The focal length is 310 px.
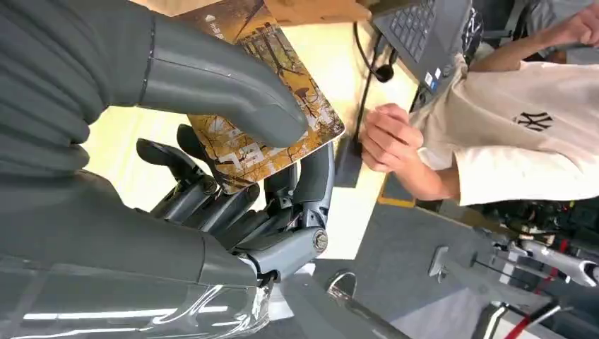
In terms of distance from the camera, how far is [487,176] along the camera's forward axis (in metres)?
0.53

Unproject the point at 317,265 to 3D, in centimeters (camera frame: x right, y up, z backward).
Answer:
(10.2, -54.3, -177.5)

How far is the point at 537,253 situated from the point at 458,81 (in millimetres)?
1199

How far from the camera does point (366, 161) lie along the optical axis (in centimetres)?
45.6

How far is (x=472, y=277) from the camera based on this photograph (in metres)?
2.82

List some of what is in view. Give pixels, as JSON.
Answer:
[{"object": "card", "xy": [291, 79]}]

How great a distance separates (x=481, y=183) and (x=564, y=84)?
0.30m

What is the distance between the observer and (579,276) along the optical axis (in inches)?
53.66

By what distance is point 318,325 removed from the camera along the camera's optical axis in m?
1.33

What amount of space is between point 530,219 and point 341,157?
1.52 meters

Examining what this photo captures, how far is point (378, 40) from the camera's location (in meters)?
0.41

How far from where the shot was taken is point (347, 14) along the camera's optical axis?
0.22 meters

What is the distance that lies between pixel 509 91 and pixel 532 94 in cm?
4.3

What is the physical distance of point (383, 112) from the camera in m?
0.42

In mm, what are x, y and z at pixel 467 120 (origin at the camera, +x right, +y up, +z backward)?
(395, 121, -717)
